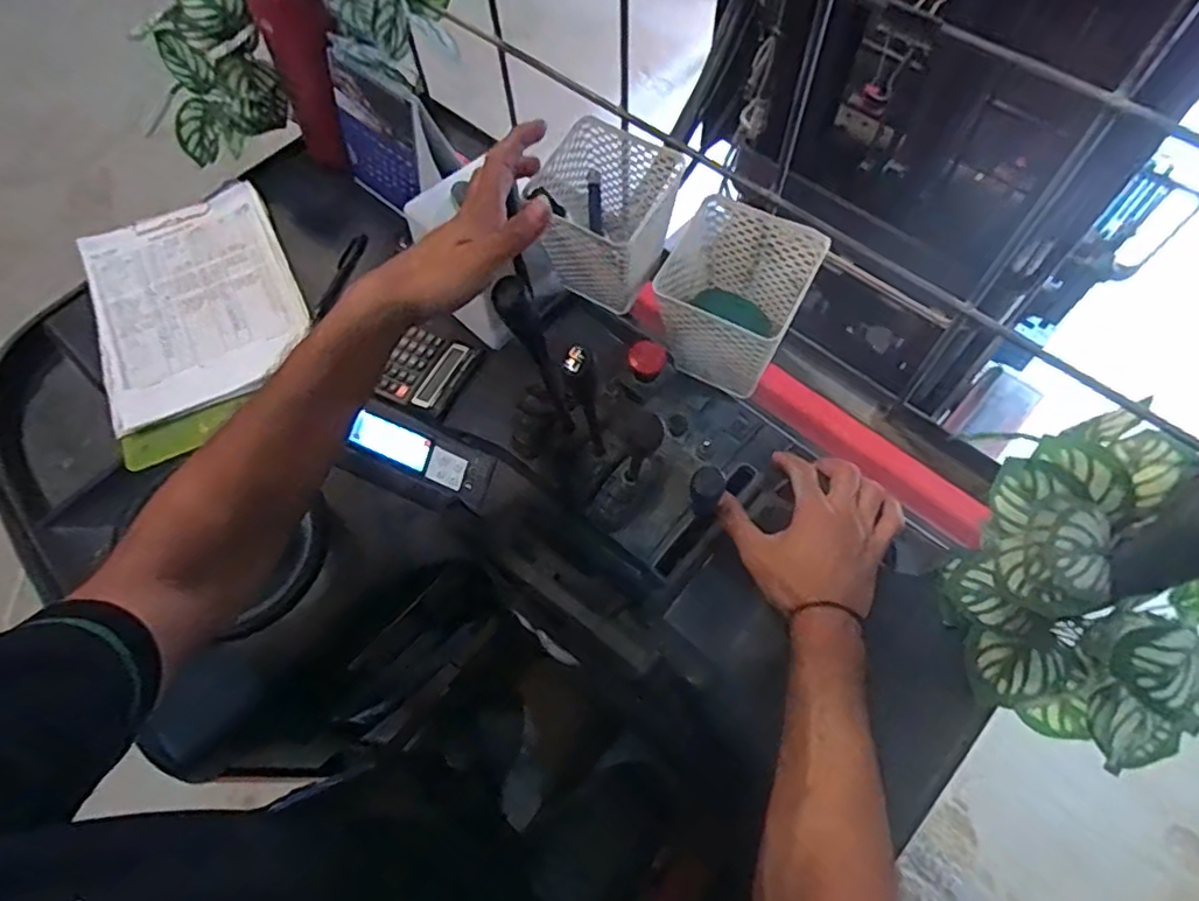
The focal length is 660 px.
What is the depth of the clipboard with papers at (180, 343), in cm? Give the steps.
Edges: (113, 230), (193, 451)
Actual span ≈ 27.6 cm
Span in pixels = √((193 - 113)² + (451 - 230)²) = 235 px
Distance from the camera = focal length · actual span / span in pixels = 660 · 27.6 / 235 = 77.5 cm
